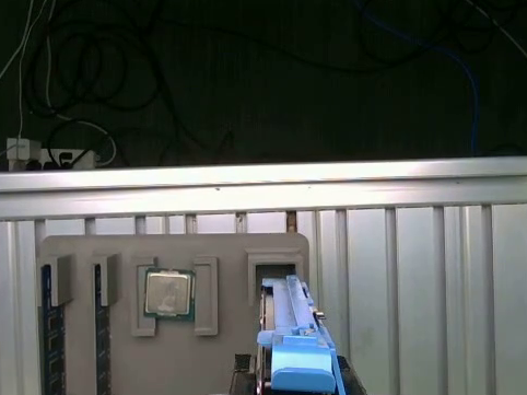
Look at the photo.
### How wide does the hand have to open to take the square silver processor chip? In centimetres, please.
3.5

